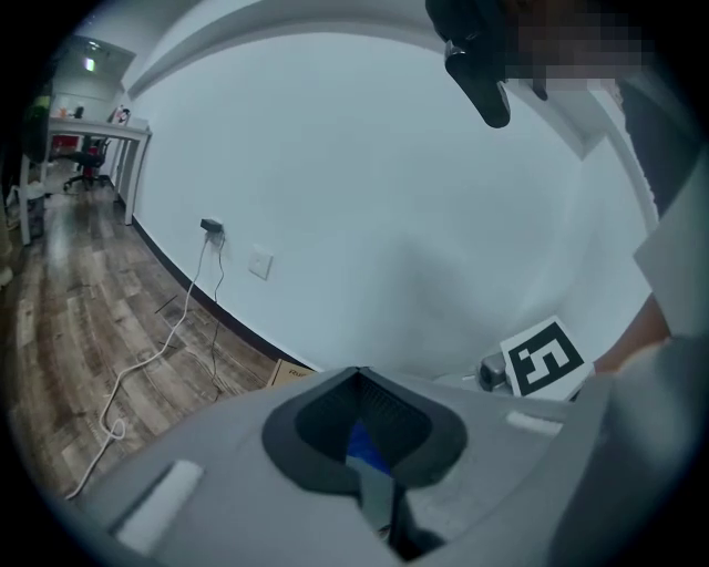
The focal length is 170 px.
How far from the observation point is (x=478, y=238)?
382mm

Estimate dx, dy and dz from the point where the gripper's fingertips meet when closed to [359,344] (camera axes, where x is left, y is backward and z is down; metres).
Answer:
(-0.001, -0.409, 0.143)

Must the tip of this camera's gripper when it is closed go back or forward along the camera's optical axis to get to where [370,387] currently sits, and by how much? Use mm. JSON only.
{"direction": "back", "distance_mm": 20}

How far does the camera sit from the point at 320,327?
1.724ft

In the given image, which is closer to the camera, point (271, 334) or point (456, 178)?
point (456, 178)

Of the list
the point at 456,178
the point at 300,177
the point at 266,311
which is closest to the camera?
the point at 456,178

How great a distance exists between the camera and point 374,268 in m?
0.449

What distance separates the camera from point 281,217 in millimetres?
452

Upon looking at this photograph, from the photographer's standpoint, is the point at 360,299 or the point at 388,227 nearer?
the point at 388,227

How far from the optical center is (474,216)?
0.369m

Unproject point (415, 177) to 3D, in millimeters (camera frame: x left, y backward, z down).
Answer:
(-151, -370, -270)

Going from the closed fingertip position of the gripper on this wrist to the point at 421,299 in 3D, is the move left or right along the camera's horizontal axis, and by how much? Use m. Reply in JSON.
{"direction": "right", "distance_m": 0.174}

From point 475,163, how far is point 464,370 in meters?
0.645

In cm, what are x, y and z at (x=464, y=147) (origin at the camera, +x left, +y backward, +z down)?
(-28.6, -32.3, -36.1)

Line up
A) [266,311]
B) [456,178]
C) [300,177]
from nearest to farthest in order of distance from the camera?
1. [456,178]
2. [300,177]
3. [266,311]

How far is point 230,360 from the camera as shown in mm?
504

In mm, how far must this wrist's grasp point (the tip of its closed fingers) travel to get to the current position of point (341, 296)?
380

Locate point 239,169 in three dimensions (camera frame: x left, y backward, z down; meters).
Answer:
(0.393, -0.432, -0.386)

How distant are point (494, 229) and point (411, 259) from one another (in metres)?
0.251

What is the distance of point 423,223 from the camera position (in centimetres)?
39.8

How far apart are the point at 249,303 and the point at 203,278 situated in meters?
0.280

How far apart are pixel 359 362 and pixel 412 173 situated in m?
0.592

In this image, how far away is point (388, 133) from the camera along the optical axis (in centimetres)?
34.7

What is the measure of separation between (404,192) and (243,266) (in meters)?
0.561

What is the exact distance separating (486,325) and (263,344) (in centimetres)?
79.6

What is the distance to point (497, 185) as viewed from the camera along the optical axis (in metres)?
0.333
